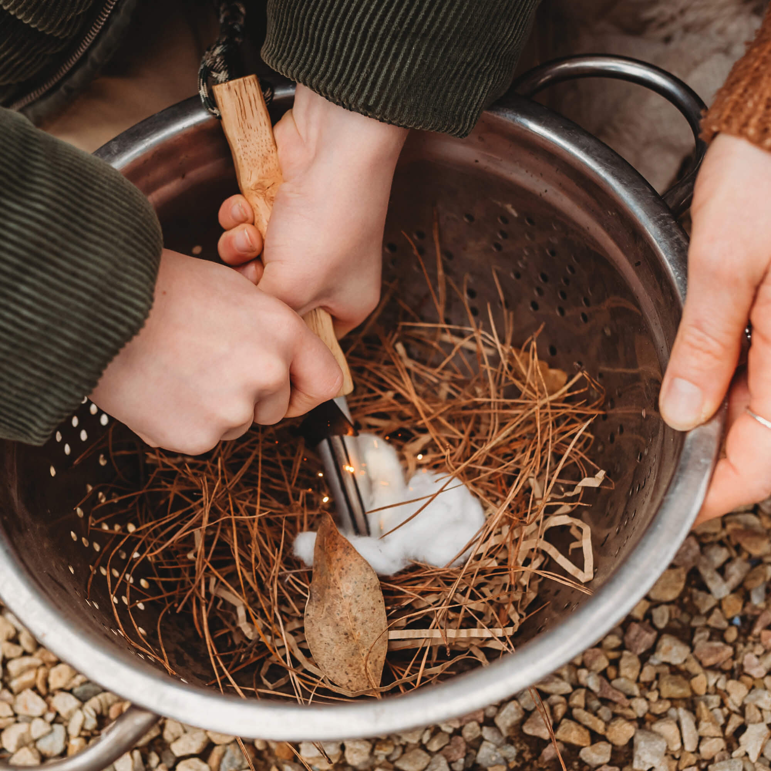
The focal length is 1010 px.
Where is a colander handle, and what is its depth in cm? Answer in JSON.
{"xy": [640, 78], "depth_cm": 39.7}
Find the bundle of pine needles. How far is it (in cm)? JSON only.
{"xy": [287, 495], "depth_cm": 48.9}
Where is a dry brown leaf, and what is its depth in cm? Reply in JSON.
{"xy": [345, 613], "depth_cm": 40.3}
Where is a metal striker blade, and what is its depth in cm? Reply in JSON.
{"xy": [340, 462], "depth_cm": 46.0}
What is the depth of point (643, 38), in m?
0.530
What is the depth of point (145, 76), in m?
0.498
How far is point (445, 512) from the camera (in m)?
0.457
